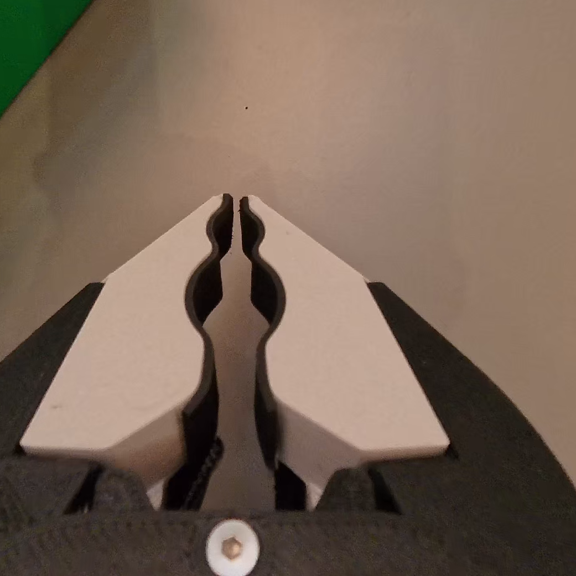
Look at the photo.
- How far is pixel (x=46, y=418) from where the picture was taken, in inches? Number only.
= 2.6
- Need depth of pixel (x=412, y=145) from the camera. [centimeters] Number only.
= 17.4
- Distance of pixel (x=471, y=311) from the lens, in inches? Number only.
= 6.4
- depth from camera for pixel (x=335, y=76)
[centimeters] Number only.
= 18.2
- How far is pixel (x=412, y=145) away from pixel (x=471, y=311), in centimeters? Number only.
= 6.6
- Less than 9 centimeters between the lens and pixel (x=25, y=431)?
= yes
